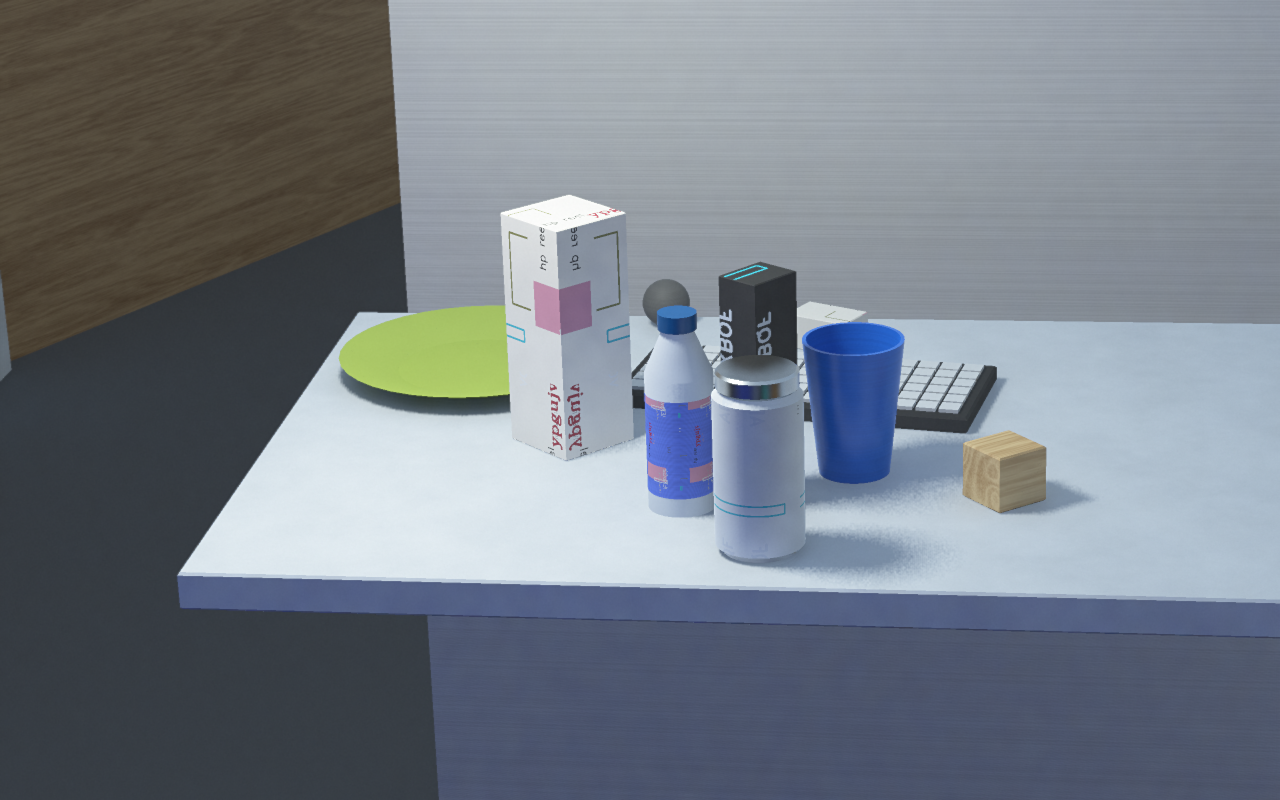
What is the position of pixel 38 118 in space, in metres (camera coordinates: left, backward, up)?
(1.081, -5.376, 0.506)

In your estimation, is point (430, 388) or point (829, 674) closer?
point (430, 388)

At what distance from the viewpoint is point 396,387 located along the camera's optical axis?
2.531 meters

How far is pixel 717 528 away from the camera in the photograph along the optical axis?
2.201 m

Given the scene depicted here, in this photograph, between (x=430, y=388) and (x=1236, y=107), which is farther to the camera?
(x=1236, y=107)

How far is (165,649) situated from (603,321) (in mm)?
2005

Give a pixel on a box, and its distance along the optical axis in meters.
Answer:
(568, 326), 2.362 meters

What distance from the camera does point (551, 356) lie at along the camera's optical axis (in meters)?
2.376

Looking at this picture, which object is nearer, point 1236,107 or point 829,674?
point 1236,107

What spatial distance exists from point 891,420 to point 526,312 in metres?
0.305

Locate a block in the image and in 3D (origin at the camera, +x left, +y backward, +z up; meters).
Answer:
(1004,471), at (-0.275, -2.255, -0.054)

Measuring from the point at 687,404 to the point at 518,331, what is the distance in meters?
0.213

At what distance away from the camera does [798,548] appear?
2198mm

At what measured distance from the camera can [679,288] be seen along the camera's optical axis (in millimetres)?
2682

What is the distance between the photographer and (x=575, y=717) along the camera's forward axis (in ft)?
10.389

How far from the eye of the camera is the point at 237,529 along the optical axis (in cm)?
228.6

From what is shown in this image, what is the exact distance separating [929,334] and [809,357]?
14.65 inches

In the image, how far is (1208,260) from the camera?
2899mm

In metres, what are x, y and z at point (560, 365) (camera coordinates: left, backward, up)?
(0.063, -2.369, 0.027)
